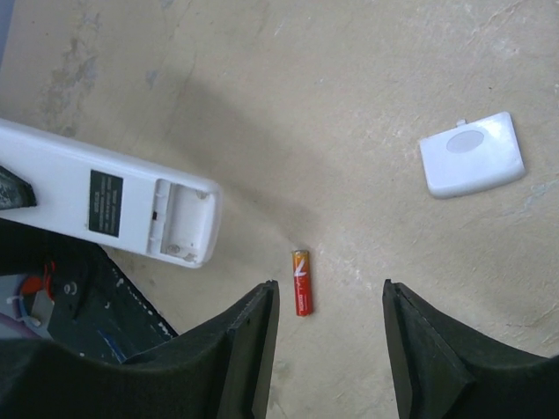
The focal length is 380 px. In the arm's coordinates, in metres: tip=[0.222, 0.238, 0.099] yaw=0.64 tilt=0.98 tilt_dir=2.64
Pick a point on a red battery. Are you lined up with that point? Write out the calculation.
Red battery: pixel (302, 282)
Where the gripper would land if it went straight down: (410, 263)
Offset right in the picture ≈ -0.071 m
Offset up in the picture ≈ -0.015 m
Picture right, in the arm's axes = (cos(yaw), sin(yaw)) = (cos(0.64), sin(0.64)) = (0.802, 0.597)
Picture up, in the arm's axes = (-sin(yaw), cos(yaw)) = (-0.597, 0.802)
Move = offset right × picture right + offset up × picture up = -0.071 × (0.802, 0.597) + (-0.015) × (-0.597, 0.802) = (-0.048, -0.054) m
New position = tip + move = (0.222, 0.238) + (-0.048, -0.054) = (0.174, 0.184) m
Length of the move = √((-0.048)² + (-0.054)²) = 0.072 m
Lined up (within 0.02 m)? 0.072 ≥ 0.02, so no
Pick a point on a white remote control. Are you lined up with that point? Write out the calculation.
White remote control: pixel (98, 194)
Where the gripper would land if it went straight down: (410, 263)
Offset right in the picture ≈ -0.136 m
Offset up in the picture ≈ 0.037 m
Picture right, in the arm's axes = (cos(yaw), sin(yaw)) = (cos(0.64), sin(0.64)) = (0.802, 0.597)
Picture up, in the arm's axes = (-sin(yaw), cos(yaw)) = (-0.597, 0.802)
Move = offset right × picture right + offset up × picture up = -0.136 × (0.802, 0.597) + 0.037 × (-0.597, 0.802) = (-0.131, -0.052) m
New position = tip + move = (0.222, 0.238) + (-0.131, -0.052) = (0.091, 0.186) m
Length of the move = √((-0.131)² + (-0.052)²) = 0.141 m
Lined up (within 0.02 m)? 0.141 ≥ 0.02, so no
